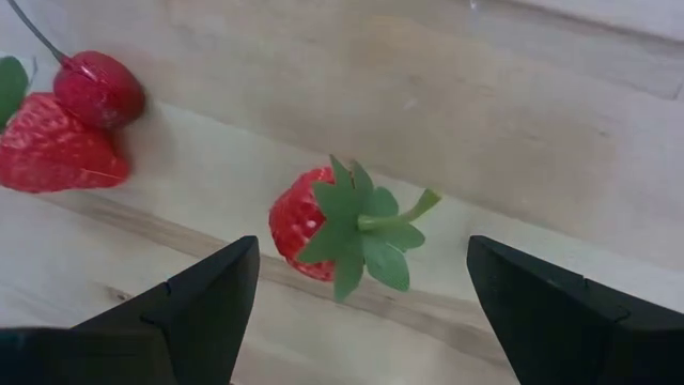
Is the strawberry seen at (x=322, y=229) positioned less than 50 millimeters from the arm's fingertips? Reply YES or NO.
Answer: YES
